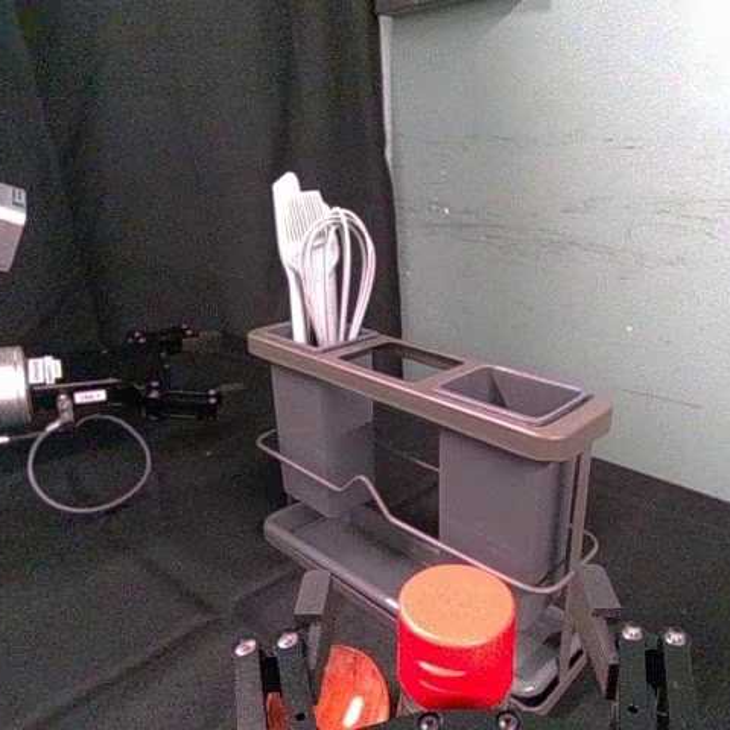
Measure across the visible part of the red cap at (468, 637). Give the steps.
Physical size ~ 2.8 cm
Edges: (397, 637), (516, 637)
Size in the image = 516 - 397 = 119 px
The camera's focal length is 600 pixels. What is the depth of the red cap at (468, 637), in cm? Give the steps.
Depth = focal length * physical size / size in the image = 600 * 2.8 / 119 = 14.1 cm
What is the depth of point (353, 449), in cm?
40.3
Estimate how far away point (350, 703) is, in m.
0.29
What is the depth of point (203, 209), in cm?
89.0
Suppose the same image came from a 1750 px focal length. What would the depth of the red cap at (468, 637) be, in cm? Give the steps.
Depth = focal length * physical size / size in the image = 1750 * 2.8 / 119 = 41.2 cm
